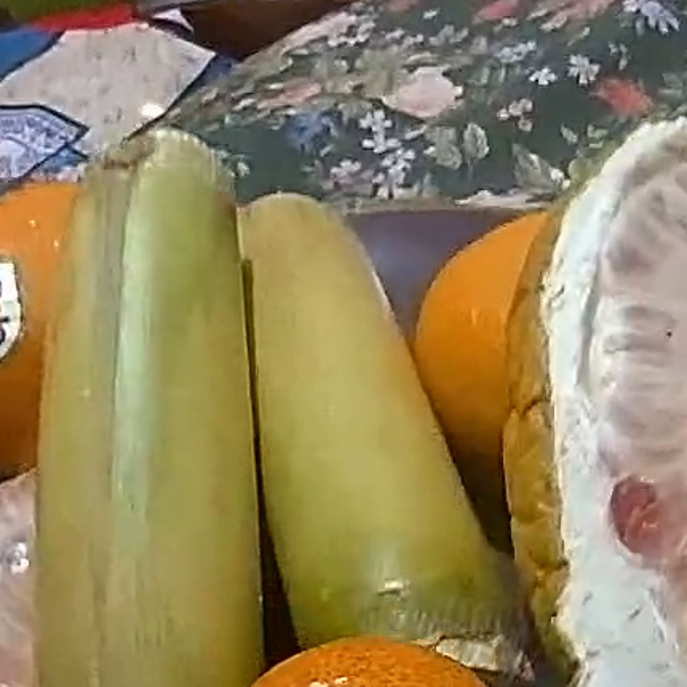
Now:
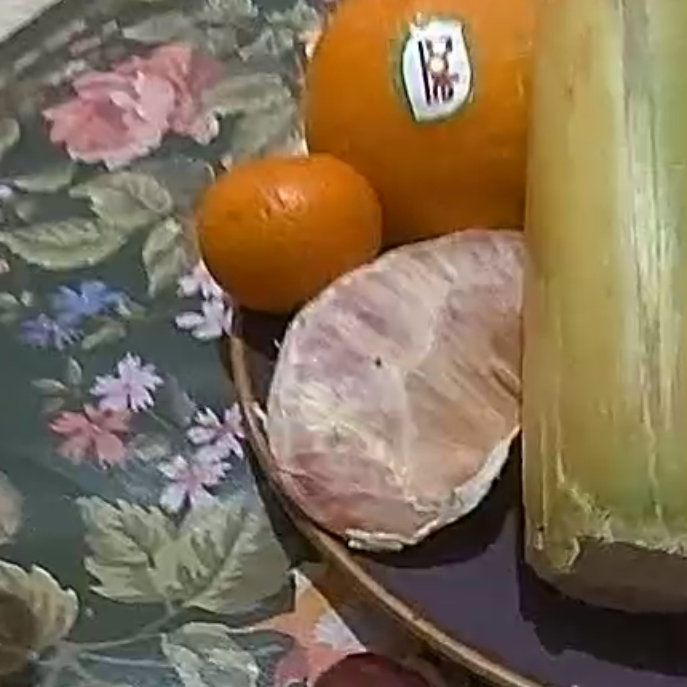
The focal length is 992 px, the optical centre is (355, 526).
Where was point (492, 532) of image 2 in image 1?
out of view
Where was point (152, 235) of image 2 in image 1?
out of view
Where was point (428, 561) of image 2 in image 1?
out of view
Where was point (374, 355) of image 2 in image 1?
out of view
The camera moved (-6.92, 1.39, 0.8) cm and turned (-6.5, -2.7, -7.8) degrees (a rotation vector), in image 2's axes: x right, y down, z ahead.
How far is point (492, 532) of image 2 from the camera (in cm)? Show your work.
In image 1: out of view, so can't triangulate
Depth ≈ 16.1 cm
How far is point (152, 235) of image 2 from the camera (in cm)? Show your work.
In image 1: out of view, so can't triangulate
Depth ≈ 22.5 cm
